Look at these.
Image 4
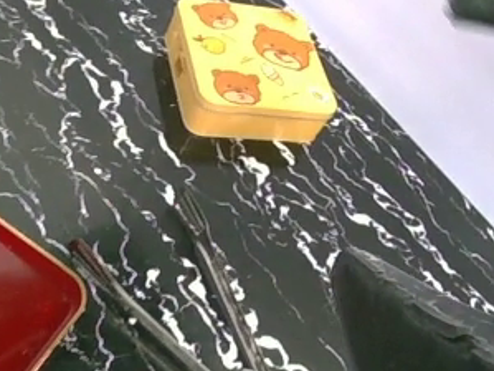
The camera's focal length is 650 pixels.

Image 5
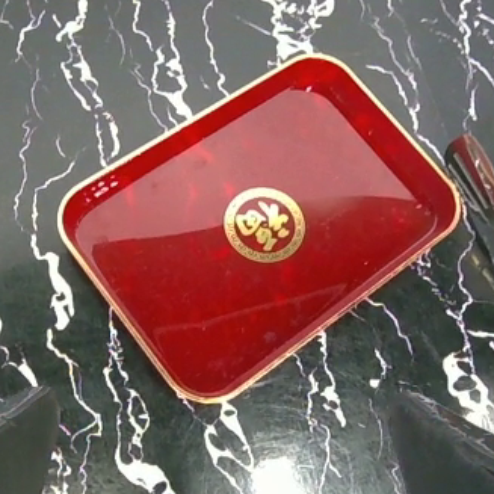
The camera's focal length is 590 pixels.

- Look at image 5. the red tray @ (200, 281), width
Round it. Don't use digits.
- seventeen centimetres
